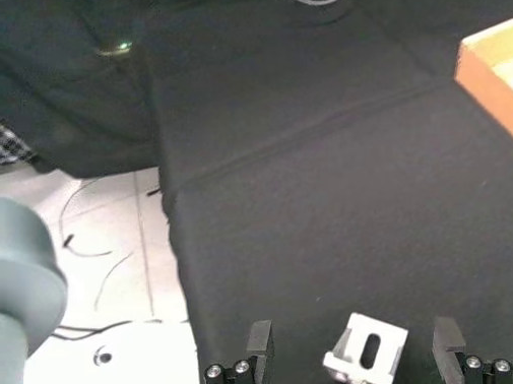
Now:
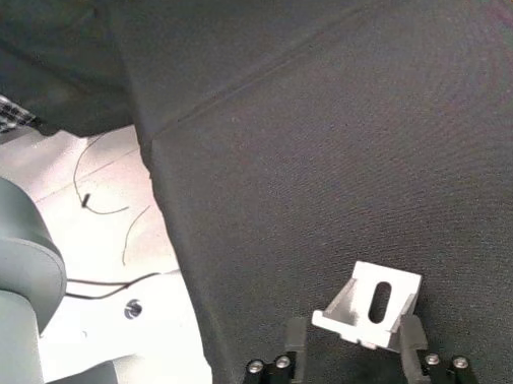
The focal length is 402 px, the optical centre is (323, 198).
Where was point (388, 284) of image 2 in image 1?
[377, 336]
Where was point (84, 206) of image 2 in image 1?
[66, 246]
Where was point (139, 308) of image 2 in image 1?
[109, 356]
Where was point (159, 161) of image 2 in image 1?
[182, 209]
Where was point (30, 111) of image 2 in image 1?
[33, 148]
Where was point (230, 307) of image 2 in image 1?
[233, 345]
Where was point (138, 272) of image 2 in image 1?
[110, 319]
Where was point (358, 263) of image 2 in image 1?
[353, 315]
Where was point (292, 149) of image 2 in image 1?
[300, 212]
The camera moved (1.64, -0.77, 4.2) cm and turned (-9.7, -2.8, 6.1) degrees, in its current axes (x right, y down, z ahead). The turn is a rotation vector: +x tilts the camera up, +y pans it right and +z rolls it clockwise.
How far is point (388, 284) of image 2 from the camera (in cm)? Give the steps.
In image 1: (377, 336)
Lens distortion: small
With the camera's turn undone = (377, 336) rotated by (9.7, 2.8, -6.1) degrees = (405, 257)
Parallax in y = 257 - 284 = -27 px
Pixels from centre = 257 - 198 = 59 px
Depth = (focal length × move down - pixels from centre × move ahead) / parallax = (402 × (-0.77) - 59 × 4.2) / (-27) = (-309.54 - 247.8) / (-27) = -557.34 / (-27) = 20.6 cm
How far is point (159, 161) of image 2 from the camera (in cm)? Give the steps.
In image 1: (182, 209)
Lens distortion: small
With the camera's turn undone = (182, 209) rotated by (9.7, 2.8, -6.1) degrees = (201, 155)
Parallax in x = 201 - 159 = 42 px
Pixels from centre = 201 - 323 = -122 px
Depth = (focal length × move right - pixels from centre × move ahead) / parallax = (402 × 1.64 - (-122) × 4.2) / 42 = (659.28 - (-512.4)) / 42 = 1171.68 / 42 = 27.9 cm
